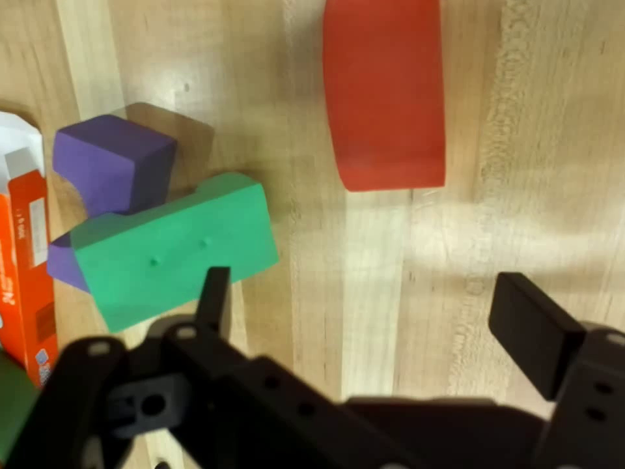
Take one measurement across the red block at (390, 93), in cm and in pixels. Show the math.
Real size ≈ 3.7 cm
Opposite edges: (325, 96), (443, 92)
Size in the image = √((443 - 325)² + (96 - 92)²) = 118 px
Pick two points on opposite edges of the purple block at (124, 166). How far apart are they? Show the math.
Real size ≈ 5.2 cm
Opposite edges: (52, 166), (173, 166)
Size in the image = 173 - 52 = 121 px
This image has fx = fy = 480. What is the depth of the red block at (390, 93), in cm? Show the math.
Distance from the camera = focal length × real size / size in the image = 480 × 3.7 / 118 = 15.1 cm
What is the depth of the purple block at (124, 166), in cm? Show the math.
Distance from the camera = focal length × real size / size in the image = 480 × 5.2 / 121 = 20.6 cm
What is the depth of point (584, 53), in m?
0.166
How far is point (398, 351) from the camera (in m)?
0.236
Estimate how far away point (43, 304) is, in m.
0.282
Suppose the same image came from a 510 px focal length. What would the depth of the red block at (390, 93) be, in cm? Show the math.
Distance from the camera = focal length × real size / size in the image = 510 × 3.7 / 118 = 16.0 cm
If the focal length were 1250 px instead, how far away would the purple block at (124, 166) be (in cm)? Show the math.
Distance from the camera = focal length × real size / size in the image = 1250 × 5.2 / 121 = 53.7 cm
